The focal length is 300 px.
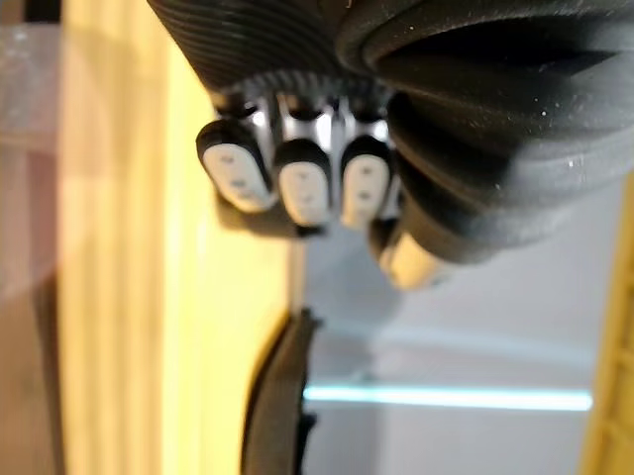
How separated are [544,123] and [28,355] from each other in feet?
0.73

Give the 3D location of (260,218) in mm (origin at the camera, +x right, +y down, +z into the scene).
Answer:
(-47, -19, 206)

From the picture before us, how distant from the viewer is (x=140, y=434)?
12.9 cm

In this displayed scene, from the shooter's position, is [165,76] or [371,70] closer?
[371,70]

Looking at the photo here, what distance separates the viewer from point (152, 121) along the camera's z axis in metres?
0.12

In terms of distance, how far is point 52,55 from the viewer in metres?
0.13

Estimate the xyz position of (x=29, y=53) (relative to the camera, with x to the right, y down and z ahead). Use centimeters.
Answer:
(-13.5, -8.6, 13.2)

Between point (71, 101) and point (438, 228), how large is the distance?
0.16 metres

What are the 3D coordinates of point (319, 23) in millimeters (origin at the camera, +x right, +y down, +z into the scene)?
(-2, -44, 60)

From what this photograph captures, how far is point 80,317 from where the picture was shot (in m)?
0.14

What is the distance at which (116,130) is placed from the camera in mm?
123

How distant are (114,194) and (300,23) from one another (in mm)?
110

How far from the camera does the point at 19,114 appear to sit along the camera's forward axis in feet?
0.44

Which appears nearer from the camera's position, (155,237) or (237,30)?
(237,30)

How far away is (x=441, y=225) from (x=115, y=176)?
0.431 ft

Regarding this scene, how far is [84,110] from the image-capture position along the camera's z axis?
12.5 centimetres

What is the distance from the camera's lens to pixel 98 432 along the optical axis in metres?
0.14

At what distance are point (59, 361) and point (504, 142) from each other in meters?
0.20

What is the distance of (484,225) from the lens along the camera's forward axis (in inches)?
2.55

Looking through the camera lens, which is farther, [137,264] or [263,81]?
[137,264]
